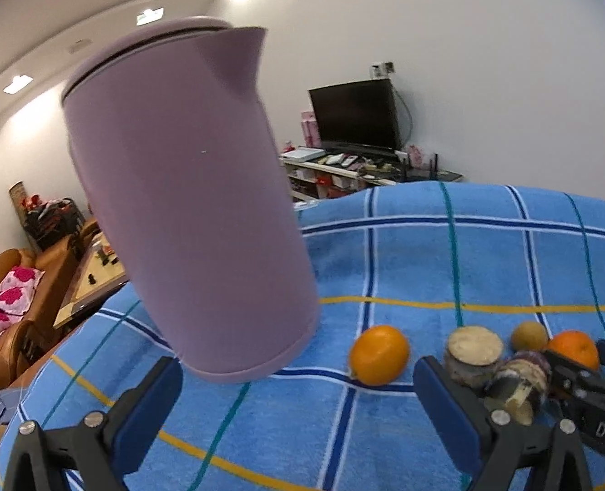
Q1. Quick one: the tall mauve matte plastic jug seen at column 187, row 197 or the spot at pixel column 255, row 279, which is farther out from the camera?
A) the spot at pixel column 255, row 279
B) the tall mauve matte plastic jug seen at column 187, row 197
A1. A

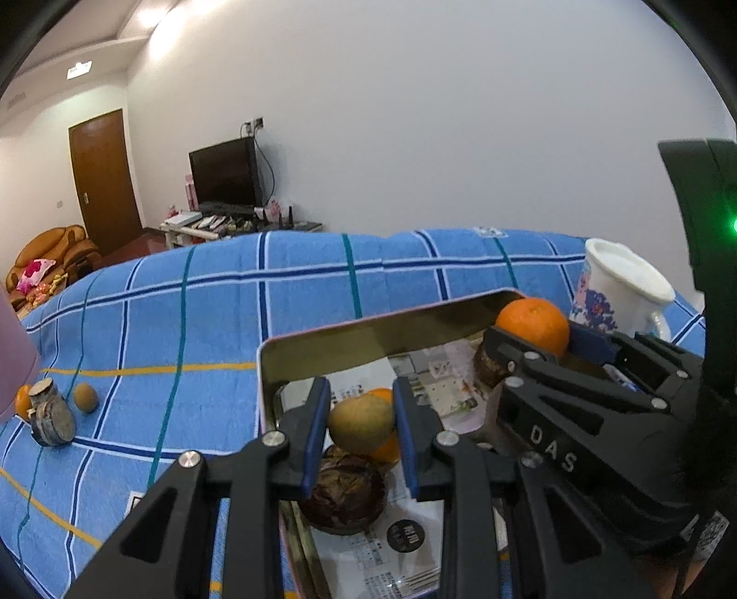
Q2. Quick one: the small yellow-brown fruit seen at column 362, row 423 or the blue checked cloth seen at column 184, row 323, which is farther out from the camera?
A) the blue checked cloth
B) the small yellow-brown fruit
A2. A

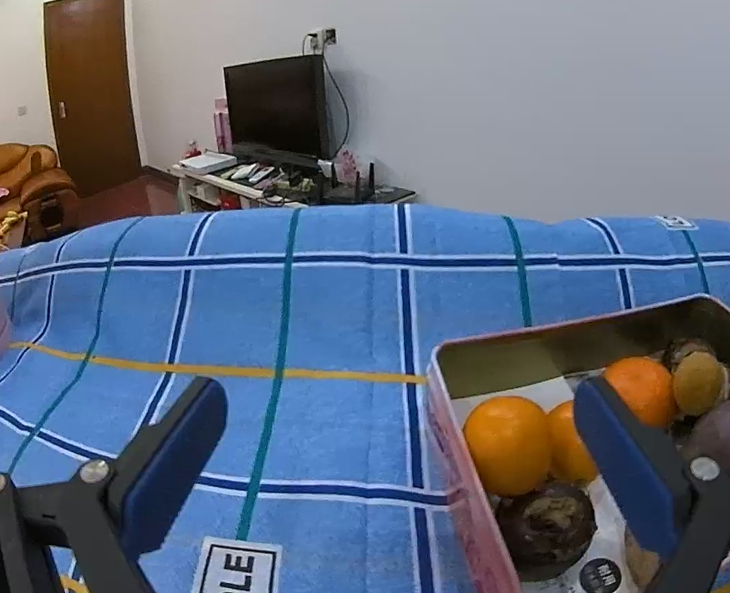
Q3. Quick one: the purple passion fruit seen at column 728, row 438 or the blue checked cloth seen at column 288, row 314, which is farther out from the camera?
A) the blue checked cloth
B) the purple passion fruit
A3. A

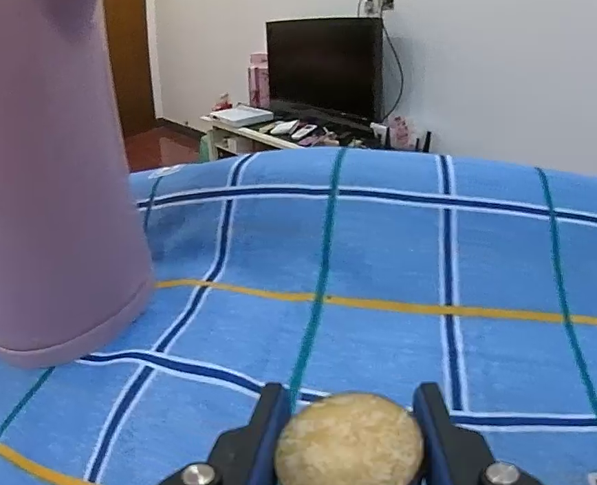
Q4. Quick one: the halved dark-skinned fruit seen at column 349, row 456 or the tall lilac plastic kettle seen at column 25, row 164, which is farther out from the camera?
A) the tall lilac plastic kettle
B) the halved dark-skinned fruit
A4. A

